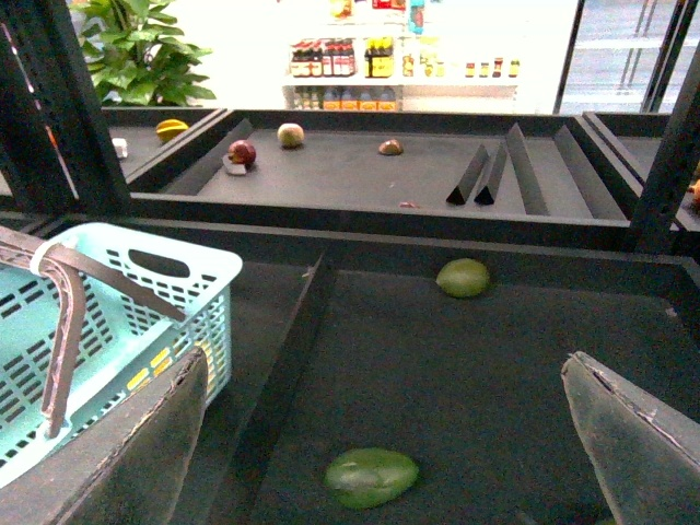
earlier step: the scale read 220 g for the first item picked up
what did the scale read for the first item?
220 g
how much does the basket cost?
can't tell from the photo
Tell me how far into the scene the spot at pixel 51,61 sits, measured from the camera. In cm, please.
About 78.4 cm.
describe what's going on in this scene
it looks like a store display with dark, shallow bins, with a few green and reddish produce-like items scattered in them. a pale mint basket with a brown handle sits on the left. behind the bins there are shelves of bottles and a leafy plant.
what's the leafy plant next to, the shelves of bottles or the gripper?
the plant is next to the shelves of bottles, off to their left.
